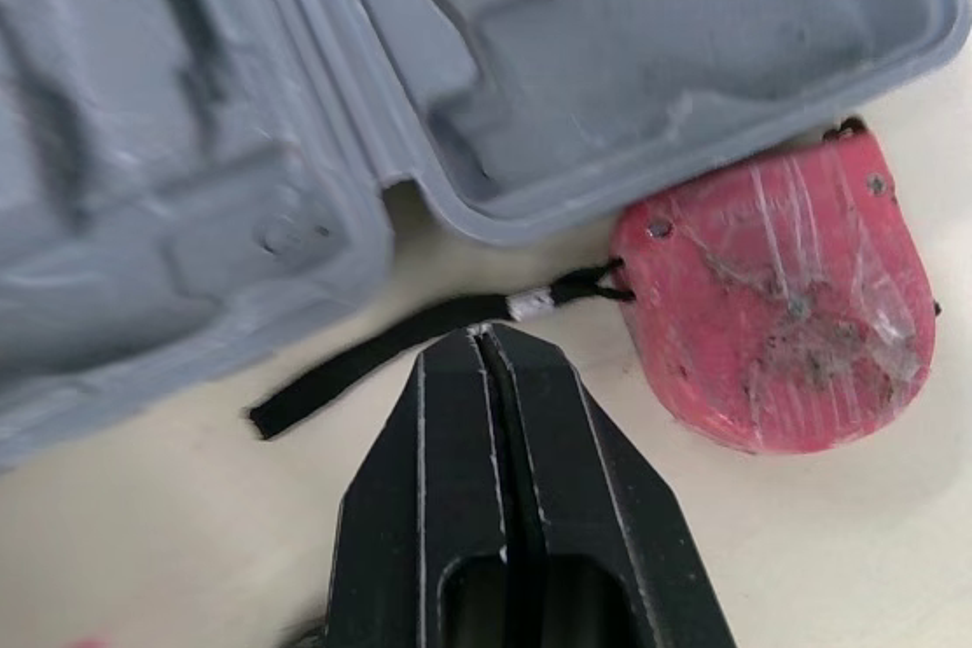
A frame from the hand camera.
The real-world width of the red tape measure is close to 6 centimetres.
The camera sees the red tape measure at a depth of 13 centimetres.
